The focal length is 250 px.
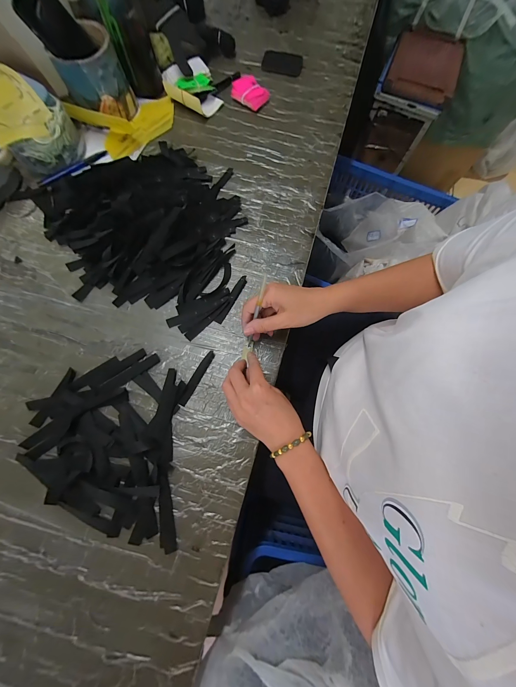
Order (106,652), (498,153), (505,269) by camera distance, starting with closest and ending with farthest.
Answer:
(505,269), (106,652), (498,153)

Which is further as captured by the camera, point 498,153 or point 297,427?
point 498,153

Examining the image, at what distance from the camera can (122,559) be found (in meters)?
0.320

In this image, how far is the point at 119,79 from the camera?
45.0cm

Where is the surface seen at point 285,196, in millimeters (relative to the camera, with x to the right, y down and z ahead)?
(51, -276, 471)

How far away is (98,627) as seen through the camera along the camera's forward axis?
0.302m

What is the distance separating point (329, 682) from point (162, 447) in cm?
34.0

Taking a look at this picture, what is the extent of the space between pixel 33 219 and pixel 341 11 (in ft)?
2.842

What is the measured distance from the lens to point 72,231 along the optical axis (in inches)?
16.77

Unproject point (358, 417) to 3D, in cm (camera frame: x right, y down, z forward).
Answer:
(10.7, 7.9, 26.8)

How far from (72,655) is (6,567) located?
0.431ft

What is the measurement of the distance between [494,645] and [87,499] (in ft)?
1.302

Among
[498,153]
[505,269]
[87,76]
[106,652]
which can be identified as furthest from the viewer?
[498,153]

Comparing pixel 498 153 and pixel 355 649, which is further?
pixel 498 153

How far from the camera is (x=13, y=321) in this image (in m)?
0.400

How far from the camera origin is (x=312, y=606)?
0.353 meters

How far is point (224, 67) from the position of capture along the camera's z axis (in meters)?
0.546

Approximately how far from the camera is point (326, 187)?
18.88 inches

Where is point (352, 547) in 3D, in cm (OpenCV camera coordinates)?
(10.4, 22.4, 27.7)

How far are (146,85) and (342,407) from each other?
715mm

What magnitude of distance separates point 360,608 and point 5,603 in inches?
16.41

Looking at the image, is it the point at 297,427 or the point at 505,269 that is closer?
the point at 505,269

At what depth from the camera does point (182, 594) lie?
31.2 centimetres
